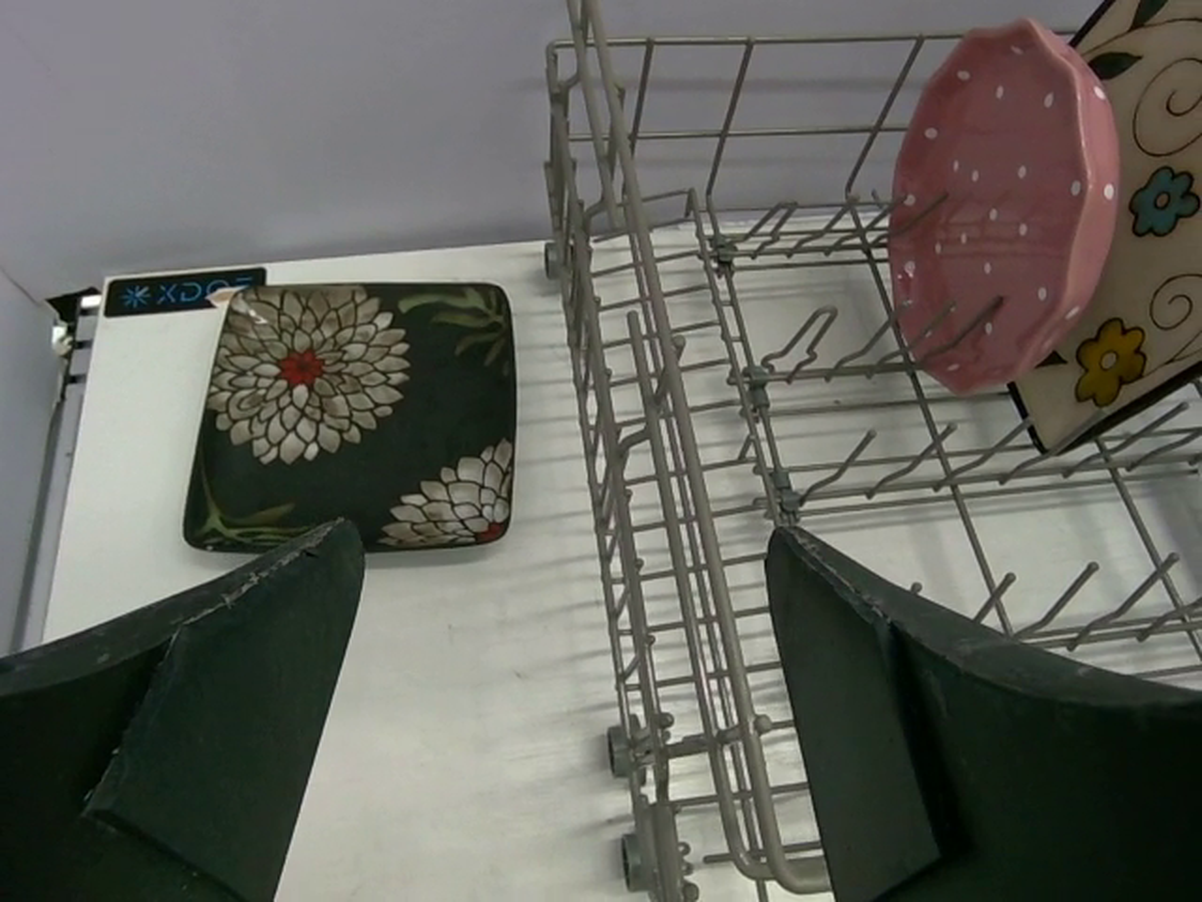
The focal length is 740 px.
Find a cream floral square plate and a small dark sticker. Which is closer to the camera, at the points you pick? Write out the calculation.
Cream floral square plate: pixel (1133, 348), depth ≈ 39.4 cm
Small dark sticker: pixel (173, 292), depth ≈ 52.3 cm
Compare the depths: 39.4 < 52.3
Closer to the camera: cream floral square plate
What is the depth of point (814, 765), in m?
0.117
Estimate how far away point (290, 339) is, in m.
0.496
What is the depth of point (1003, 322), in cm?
39.5
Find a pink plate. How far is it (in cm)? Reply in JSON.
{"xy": [1007, 160], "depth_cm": 38.9}
